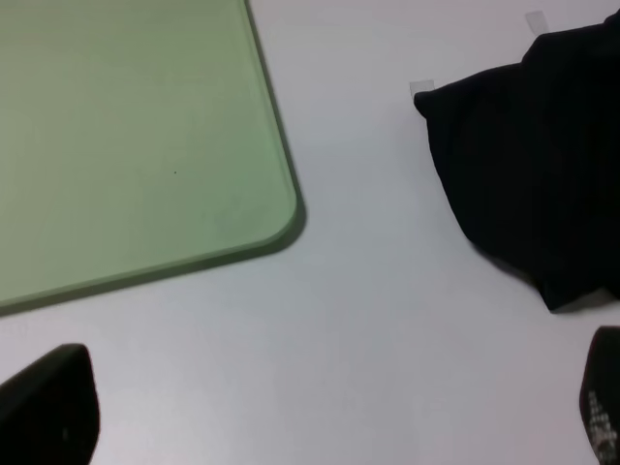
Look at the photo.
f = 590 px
Q: Give me the direct distance from point <413, 218> to the tray @ <127, 136>. Measure in cm.
A: about 22.0 centimetres
Q: closer to camera: point <324, 368> or the tray @ <127, 136>?
A: point <324, 368>
Q: If I'm looking through this camera, how far away is point <413, 218>? Measure in cm.
A: about 41.1 centimetres
